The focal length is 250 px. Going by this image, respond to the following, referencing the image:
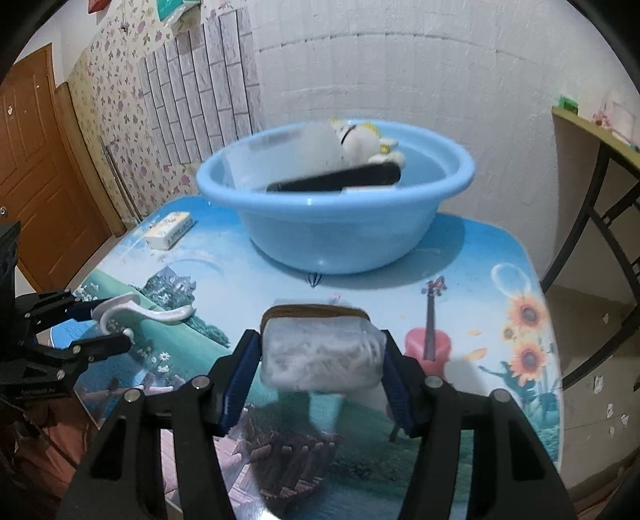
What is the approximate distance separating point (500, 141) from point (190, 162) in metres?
1.180

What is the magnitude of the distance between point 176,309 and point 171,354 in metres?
0.046

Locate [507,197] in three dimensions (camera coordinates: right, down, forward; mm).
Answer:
(598, -227, 576)

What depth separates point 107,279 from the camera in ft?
0.826

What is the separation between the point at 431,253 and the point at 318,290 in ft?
0.386

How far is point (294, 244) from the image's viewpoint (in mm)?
173

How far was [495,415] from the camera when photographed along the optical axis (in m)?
0.053

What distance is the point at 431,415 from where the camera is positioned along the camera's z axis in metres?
0.063

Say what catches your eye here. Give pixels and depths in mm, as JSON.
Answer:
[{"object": "blue basin", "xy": [336, 236], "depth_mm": 159}, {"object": "tabletop", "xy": [472, 256], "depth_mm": 214}, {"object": "small white plush toy", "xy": [362, 138], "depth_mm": 240}, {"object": "white packet", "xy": [320, 354], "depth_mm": 108}]

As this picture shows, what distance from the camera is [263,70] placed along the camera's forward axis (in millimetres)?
563

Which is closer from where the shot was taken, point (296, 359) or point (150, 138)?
point (296, 359)

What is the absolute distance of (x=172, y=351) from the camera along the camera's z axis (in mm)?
167

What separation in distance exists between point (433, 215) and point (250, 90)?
764mm

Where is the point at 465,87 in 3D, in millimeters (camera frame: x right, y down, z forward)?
(387, -478, 419)

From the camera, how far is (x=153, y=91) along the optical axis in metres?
0.671

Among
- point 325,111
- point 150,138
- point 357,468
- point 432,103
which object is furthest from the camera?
point 150,138

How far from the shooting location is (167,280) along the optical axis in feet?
0.763

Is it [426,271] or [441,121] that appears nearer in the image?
[426,271]
